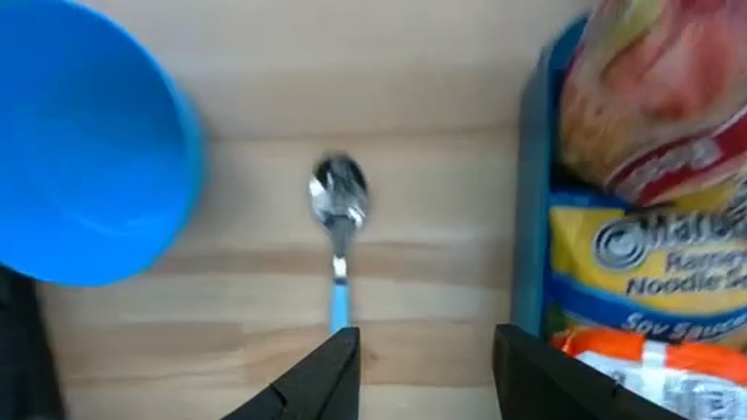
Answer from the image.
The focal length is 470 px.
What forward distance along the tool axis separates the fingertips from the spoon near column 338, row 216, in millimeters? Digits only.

143

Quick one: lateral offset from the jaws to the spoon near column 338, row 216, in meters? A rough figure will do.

left: 0.04

